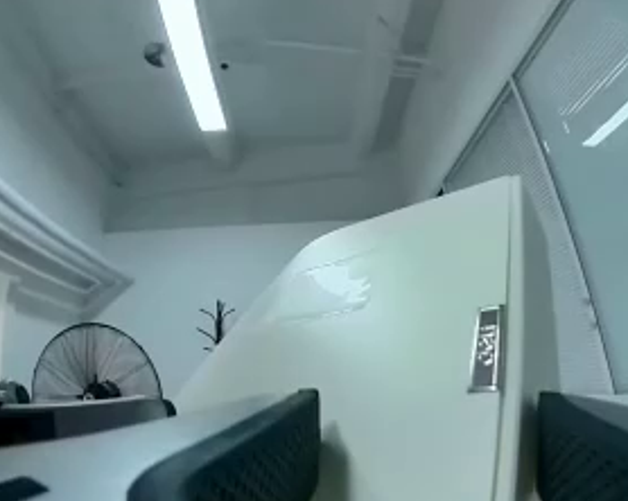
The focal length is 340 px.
Give me the range from the camera to the surface at 342,1.
Answer: The estimated depth of the surface at 342,1 from the camera is 2.05 meters.
Looking at this photo, what's the depth of the surface at 227,75?
Answer: From the lens, the surface at 227,75 is about 2.67 meters away.
What's the camera's distance to the surface at 256,161?
Answer: In this image, the depth of the surface at 256,161 is roughly 3.54 meters.
Which one's further back, the surface at 166,181 or the surface at 378,116?
Answer: Between the surface at 166,181 and the surface at 378,116, the object deeper in the scene is the surface at 166,181.
